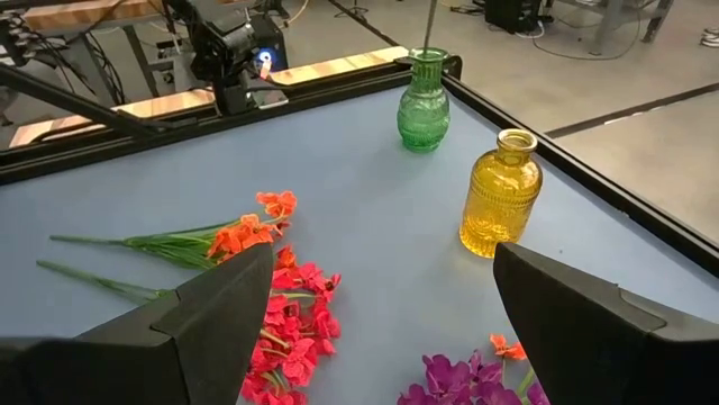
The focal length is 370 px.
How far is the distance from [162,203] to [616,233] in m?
0.538

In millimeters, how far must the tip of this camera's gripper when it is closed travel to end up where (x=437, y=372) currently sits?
194

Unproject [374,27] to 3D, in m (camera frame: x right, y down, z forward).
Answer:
(0.171, -1.660, 3.524)

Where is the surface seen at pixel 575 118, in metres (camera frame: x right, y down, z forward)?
(1.297, -0.476, 2.146)

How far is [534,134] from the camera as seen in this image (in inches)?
20.28

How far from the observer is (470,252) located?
0.385 m

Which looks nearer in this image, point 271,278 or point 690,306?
point 271,278

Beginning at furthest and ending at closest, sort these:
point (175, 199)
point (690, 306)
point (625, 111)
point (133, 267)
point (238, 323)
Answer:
point (625, 111) → point (175, 199) → point (133, 267) → point (690, 306) → point (238, 323)

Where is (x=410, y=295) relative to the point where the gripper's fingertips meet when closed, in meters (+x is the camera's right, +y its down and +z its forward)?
(0.041, 0.074, 0.242)

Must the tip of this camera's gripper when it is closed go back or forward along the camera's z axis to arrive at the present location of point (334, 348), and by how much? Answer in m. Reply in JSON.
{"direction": "forward", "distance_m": 0.205}

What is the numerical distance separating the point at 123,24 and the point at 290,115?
1153 mm

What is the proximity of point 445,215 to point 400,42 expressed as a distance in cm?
315.9

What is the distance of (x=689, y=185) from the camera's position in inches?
65.64

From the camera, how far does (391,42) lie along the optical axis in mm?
3154

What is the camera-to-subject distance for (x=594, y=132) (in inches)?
79.66

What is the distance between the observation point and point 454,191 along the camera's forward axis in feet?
1.504

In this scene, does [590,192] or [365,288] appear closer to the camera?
[365,288]

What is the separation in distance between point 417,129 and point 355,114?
0.159 metres

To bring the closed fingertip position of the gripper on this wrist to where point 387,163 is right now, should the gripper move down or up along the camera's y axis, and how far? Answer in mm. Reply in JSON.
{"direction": "up", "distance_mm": 68}

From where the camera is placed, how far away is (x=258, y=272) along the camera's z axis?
94 millimetres

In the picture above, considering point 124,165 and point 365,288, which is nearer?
point 365,288

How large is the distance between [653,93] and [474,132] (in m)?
2.521

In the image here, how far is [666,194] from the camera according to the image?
1631mm

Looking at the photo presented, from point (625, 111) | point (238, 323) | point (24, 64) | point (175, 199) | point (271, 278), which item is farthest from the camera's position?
point (625, 111)

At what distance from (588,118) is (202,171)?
2.311 metres

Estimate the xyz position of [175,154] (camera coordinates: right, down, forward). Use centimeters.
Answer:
(-27.3, -6.7, 54.7)

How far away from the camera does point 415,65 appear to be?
46.1 centimetres
